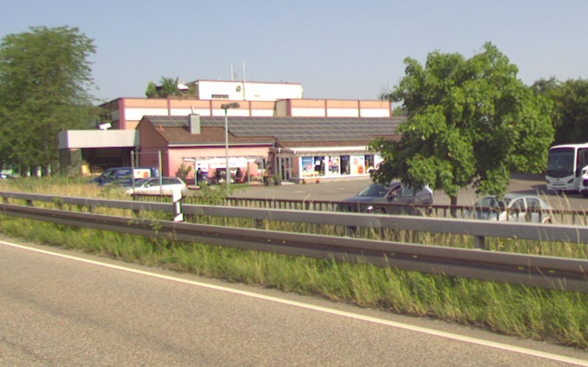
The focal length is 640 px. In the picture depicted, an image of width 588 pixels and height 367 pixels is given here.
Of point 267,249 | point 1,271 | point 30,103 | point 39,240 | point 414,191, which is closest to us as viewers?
point 267,249

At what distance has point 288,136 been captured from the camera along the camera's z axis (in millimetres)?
60311

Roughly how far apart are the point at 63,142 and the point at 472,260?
53212 mm

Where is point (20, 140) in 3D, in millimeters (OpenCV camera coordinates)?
(-26605, -4211, 68460)

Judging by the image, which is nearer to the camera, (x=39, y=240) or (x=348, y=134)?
(x=39, y=240)

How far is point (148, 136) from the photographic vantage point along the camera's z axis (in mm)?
59870

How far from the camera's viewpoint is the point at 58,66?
6910 centimetres

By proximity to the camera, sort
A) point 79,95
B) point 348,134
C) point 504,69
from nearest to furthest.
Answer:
point 504,69, point 348,134, point 79,95

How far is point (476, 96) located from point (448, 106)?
31.1 inches

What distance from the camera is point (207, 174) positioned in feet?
185

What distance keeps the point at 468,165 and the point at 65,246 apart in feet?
30.8

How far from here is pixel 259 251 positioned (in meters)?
9.52

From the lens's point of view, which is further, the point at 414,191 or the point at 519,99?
the point at 414,191

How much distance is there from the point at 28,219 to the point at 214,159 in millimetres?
38335

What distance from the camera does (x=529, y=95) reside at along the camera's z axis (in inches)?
628

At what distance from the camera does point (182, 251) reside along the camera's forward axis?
10.6 metres

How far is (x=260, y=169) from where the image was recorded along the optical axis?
193 ft

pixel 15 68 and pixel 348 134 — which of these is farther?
pixel 15 68

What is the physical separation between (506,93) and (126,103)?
67332 millimetres

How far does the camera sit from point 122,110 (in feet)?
258

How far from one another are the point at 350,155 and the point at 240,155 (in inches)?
379

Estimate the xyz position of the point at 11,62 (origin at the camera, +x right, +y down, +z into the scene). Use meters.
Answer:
(-29.56, -12.64, 73.47)

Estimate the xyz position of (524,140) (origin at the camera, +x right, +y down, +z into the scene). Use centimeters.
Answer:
(628, -112, 1672)
